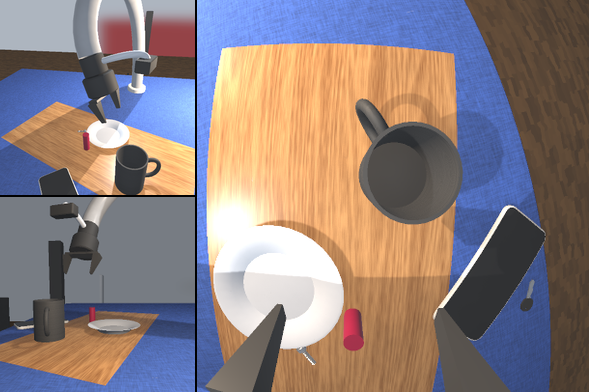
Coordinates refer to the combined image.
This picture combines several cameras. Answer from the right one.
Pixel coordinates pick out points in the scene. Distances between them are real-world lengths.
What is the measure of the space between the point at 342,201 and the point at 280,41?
192 mm

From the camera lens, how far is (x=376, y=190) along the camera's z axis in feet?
0.906

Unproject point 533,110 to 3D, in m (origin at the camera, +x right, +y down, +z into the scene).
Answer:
(0.780, -0.450, 1.329)

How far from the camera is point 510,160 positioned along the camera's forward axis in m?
0.303

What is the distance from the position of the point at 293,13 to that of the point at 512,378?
0.575 meters

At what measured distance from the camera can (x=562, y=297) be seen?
1.440 meters

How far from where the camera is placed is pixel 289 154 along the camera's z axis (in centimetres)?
26.4

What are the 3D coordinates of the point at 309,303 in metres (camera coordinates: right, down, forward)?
(-0.087, 0.117, 0.272)

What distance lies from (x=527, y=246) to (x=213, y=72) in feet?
1.379

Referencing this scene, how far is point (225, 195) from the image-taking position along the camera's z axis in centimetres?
25.6

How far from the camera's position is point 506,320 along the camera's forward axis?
31.7cm

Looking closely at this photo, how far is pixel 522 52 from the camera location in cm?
130.6

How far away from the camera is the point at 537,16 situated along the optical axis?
1.318 m

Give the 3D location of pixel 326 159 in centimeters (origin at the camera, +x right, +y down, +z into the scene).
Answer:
(-6.8, -3.7, 27.1)

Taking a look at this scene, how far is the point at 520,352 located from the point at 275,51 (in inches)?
19.74

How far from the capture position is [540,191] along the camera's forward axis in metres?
1.359
